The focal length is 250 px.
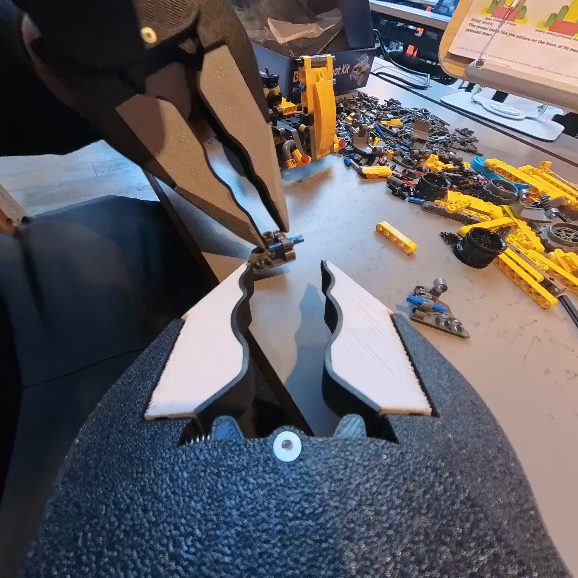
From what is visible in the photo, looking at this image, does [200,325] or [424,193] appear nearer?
[200,325]

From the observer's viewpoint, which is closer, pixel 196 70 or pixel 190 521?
pixel 190 521

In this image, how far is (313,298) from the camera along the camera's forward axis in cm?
16.8

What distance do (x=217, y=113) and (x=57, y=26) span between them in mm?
66

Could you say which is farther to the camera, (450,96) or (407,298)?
(450,96)

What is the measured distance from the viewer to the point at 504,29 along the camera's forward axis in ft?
1.293

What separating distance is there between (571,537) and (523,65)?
60.5cm

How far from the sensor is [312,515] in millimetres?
42

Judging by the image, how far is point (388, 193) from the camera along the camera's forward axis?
266mm

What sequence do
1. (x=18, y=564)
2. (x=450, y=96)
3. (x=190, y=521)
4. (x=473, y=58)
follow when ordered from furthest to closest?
(x=450, y=96) → (x=473, y=58) → (x=18, y=564) → (x=190, y=521)

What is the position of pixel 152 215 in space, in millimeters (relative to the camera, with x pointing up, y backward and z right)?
(94, -317, -177)

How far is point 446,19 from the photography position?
1.501 meters

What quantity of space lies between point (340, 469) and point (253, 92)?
173 millimetres

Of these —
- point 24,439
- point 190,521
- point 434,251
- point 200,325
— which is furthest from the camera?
point 434,251

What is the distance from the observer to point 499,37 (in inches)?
15.67

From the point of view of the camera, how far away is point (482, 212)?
0.832 ft

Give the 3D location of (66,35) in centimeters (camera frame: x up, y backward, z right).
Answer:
(10.6, -10.4, -9.4)

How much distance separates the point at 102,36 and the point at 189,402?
0.514 feet

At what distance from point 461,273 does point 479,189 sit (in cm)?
15.7

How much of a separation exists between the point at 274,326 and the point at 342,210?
5.60 inches

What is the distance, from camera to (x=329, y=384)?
74 millimetres

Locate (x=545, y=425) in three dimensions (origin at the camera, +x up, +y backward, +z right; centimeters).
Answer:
(-7.5, -13.4, 14.1)

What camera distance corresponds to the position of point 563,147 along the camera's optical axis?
0.442 m
